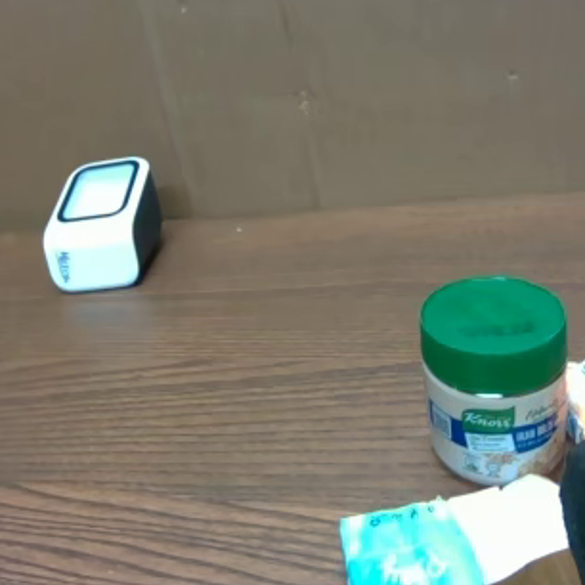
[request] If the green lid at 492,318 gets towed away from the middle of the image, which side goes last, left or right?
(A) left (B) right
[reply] A
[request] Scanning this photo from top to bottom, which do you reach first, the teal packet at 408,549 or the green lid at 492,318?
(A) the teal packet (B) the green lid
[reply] B
